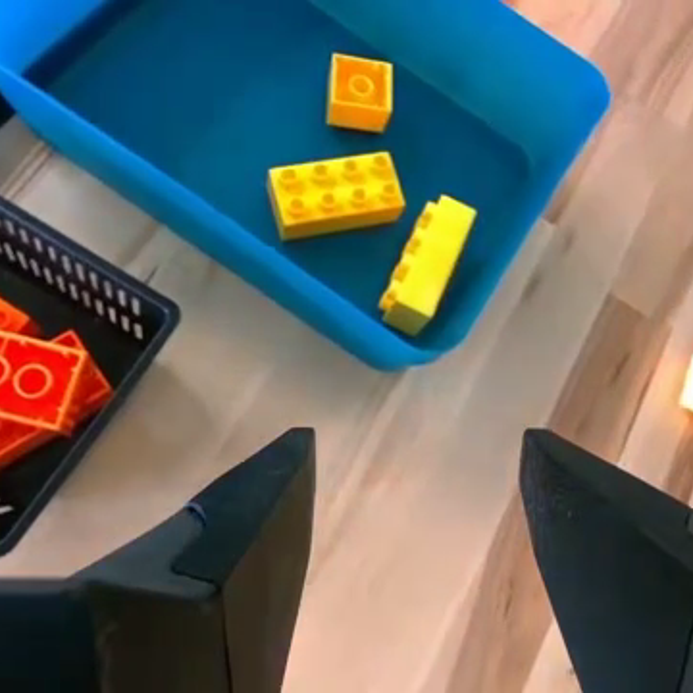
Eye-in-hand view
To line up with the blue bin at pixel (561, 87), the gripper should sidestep right.
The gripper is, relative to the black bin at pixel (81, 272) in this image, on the right.
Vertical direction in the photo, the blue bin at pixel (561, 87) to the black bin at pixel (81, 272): down.
